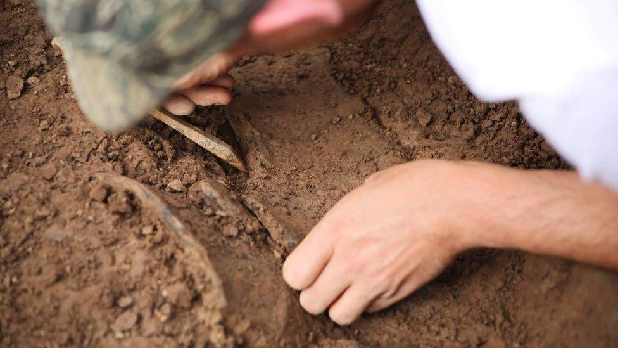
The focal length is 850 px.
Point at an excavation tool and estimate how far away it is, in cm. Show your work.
Position in the image: (190, 130)
Edges: (51, 41), (247, 168)
Size in the image = √((247 - 51)² + (168 - 41)²) = 234 px
Physical size ≈ 15.5 cm
Distance = focal length × physical size / size in the image = 850 × 15.5 / 234 = 56.3 cm
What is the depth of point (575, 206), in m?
0.45
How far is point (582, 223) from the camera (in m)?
0.44
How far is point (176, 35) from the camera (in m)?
0.42
